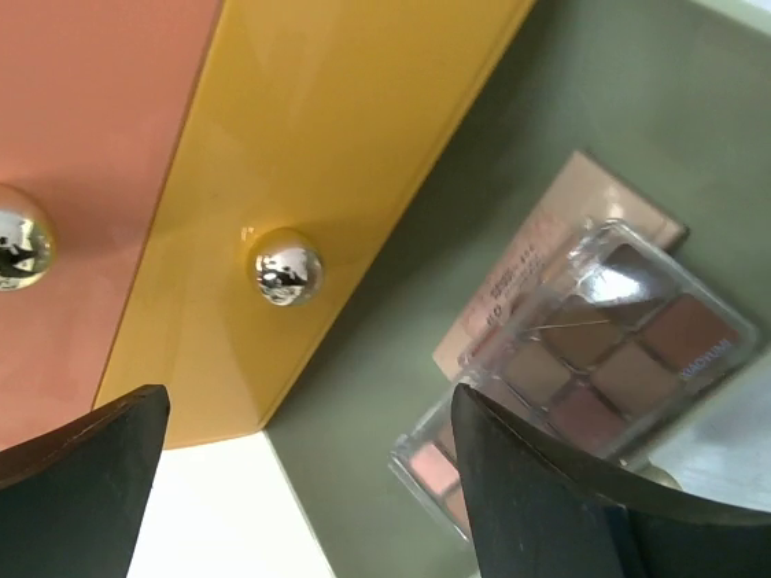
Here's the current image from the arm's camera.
Prompt: Should you shift left or right to be lined up with the brown eyeshadow palette @ x=616, y=342?
Response: right

Prompt: What distance along the pointing axis separates the jaws from the brown eyeshadow palette @ x=616, y=342? Round it.
Response: roughly 2 cm

